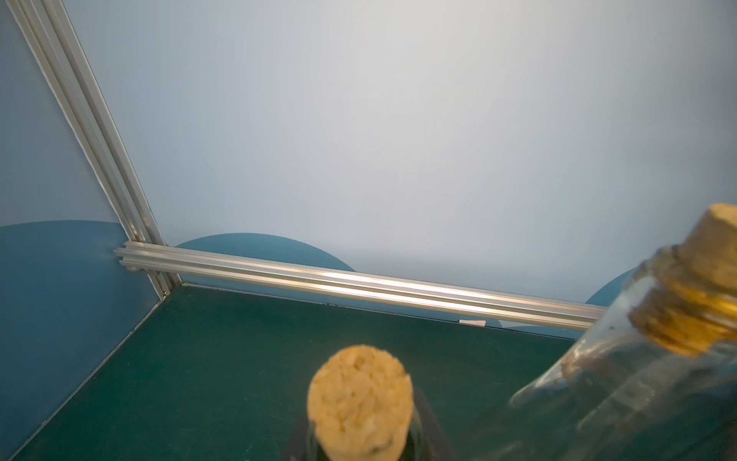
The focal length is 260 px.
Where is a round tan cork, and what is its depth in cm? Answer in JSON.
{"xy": [359, 394], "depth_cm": 7.8}
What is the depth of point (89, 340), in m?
0.39
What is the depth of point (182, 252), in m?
0.42
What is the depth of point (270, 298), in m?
0.47
